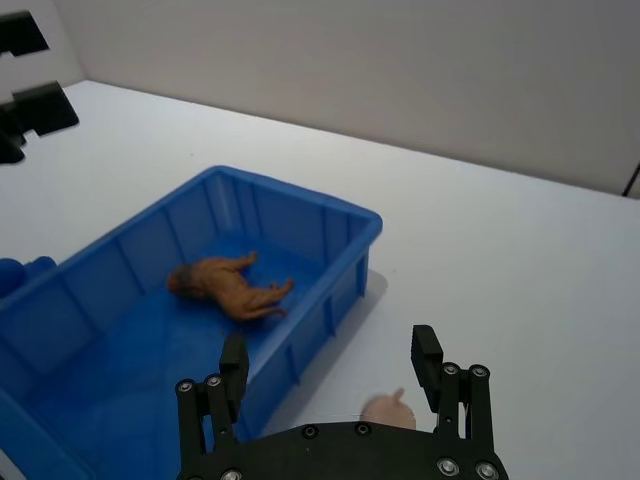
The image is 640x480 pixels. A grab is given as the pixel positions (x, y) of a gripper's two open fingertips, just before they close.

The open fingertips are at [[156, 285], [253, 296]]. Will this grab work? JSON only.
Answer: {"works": false, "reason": "finger_hits_object"}

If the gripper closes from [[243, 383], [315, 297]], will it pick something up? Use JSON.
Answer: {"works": false, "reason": "misses"}

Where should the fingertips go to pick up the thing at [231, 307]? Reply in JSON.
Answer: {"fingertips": [[210, 328], [264, 259]]}

